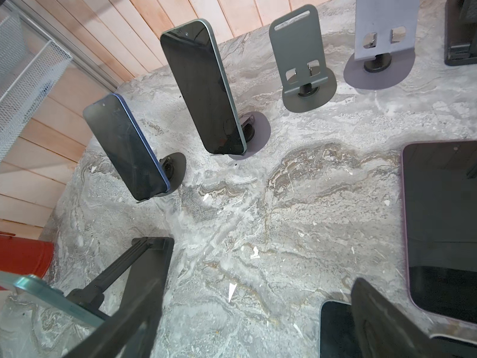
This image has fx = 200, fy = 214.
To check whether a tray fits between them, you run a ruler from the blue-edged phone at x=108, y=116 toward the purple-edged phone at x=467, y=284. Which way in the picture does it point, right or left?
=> right
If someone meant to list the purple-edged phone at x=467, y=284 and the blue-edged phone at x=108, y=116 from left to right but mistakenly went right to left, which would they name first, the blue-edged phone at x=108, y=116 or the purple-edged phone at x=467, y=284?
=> the purple-edged phone
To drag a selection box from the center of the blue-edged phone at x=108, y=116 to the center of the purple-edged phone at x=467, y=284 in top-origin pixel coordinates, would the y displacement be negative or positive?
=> positive
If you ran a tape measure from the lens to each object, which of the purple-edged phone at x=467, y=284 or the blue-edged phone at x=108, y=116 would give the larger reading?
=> the blue-edged phone
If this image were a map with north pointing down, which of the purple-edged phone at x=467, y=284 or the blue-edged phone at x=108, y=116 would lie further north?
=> the purple-edged phone
